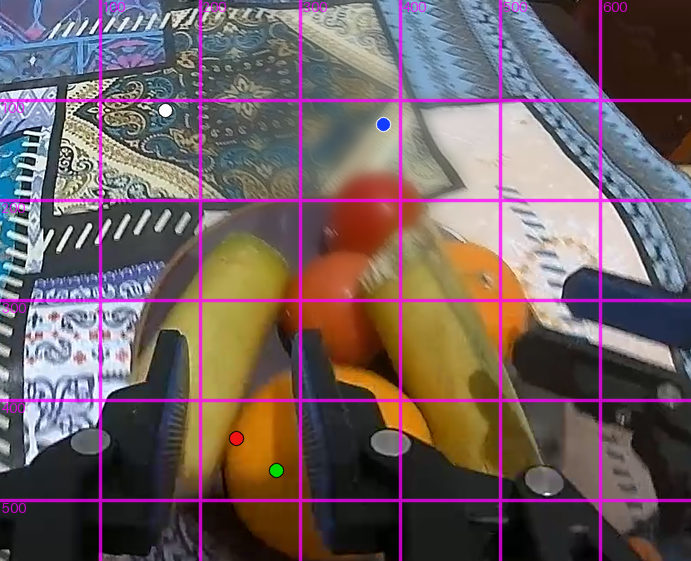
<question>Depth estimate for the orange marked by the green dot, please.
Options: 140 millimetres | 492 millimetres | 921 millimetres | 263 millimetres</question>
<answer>140 millimetres</answer>
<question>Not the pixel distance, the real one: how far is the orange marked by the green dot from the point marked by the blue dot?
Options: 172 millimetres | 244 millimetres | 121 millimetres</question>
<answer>244 millimetres</answer>
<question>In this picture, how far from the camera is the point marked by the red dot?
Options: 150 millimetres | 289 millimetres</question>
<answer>150 millimetres</answer>
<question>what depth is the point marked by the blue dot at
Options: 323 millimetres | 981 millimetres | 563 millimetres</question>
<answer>323 millimetres</answer>
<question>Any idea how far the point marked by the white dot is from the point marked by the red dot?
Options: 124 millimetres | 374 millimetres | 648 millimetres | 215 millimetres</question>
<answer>215 millimetres</answer>
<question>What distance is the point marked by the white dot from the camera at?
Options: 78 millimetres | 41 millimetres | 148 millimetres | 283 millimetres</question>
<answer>283 millimetres</answer>
